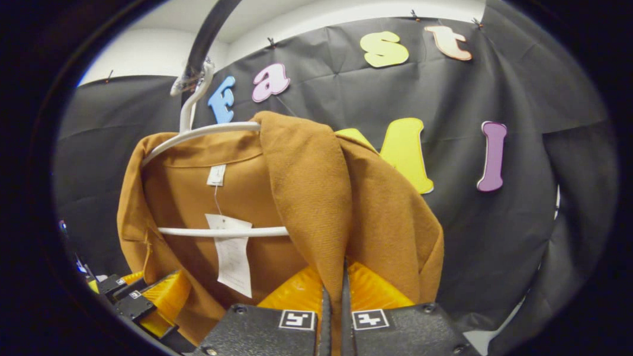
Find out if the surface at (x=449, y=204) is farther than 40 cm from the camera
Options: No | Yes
Yes
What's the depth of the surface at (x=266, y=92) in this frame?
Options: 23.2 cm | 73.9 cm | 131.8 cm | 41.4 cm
73.9 cm
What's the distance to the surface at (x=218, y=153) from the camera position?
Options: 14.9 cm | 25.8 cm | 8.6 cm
14.9 cm
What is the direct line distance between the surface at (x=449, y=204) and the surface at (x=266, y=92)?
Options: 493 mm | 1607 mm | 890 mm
890 mm
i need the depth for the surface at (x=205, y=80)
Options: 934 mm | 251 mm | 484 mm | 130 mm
130 mm
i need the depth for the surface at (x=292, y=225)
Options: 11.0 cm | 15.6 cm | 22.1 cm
11.0 cm
